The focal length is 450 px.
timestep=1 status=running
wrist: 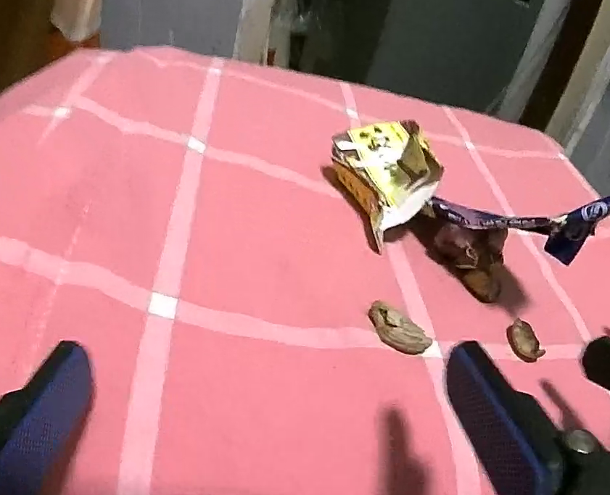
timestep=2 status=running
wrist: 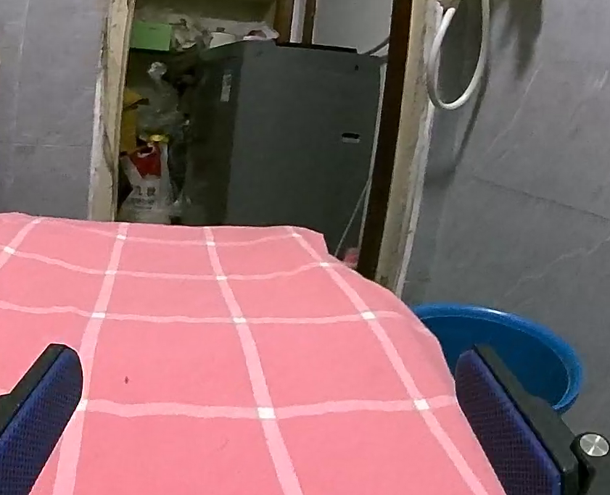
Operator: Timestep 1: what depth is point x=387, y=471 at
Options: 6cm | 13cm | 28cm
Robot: 13cm
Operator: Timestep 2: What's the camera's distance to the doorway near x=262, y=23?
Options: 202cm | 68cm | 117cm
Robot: 202cm
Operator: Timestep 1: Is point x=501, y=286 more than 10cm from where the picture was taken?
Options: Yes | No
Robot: Yes
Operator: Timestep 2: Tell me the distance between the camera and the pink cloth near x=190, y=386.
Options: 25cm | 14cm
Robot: 25cm
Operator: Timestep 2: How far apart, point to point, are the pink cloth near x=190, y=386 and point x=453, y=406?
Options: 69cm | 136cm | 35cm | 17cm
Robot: 17cm
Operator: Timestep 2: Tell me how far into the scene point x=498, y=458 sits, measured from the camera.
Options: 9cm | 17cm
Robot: 9cm
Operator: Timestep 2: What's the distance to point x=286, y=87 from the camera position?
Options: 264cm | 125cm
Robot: 125cm
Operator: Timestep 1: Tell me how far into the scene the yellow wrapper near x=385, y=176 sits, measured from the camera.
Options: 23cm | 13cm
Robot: 23cm
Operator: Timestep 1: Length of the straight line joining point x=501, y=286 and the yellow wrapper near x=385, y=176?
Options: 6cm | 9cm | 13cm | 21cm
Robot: 9cm
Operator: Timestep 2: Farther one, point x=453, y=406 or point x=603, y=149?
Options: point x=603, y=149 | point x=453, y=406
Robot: point x=603, y=149
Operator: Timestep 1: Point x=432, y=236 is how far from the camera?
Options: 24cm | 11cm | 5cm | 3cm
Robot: 24cm
